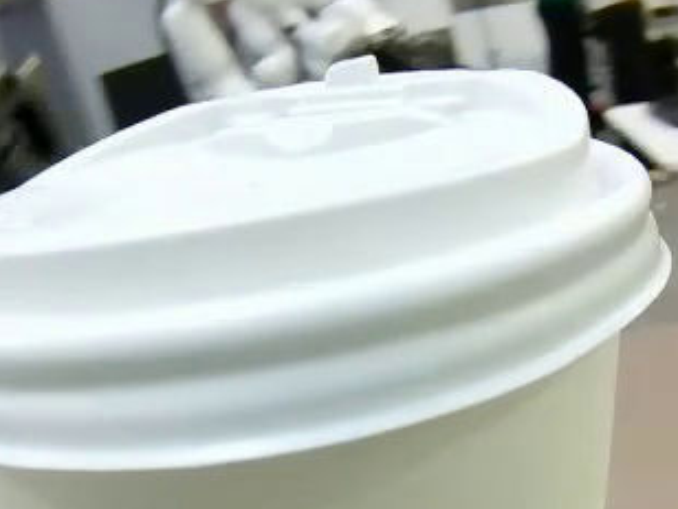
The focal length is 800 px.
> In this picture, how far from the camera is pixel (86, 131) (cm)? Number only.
573.1
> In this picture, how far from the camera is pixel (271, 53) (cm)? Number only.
231.4
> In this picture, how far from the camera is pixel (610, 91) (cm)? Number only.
428.2
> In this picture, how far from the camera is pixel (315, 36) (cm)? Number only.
214.3
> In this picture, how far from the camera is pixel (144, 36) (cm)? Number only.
612.1
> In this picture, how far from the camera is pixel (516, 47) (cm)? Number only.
565.3
